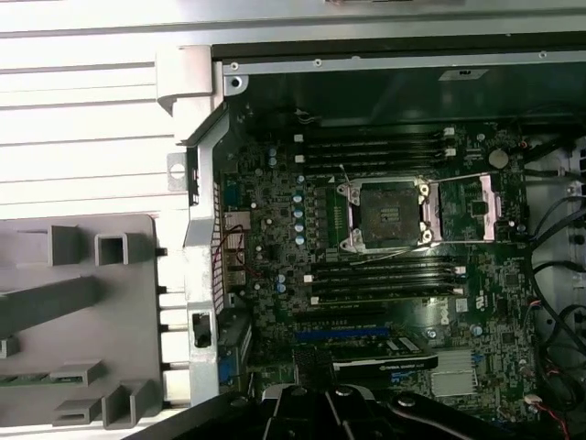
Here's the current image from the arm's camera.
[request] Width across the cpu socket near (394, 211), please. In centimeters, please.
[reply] 8.9cm
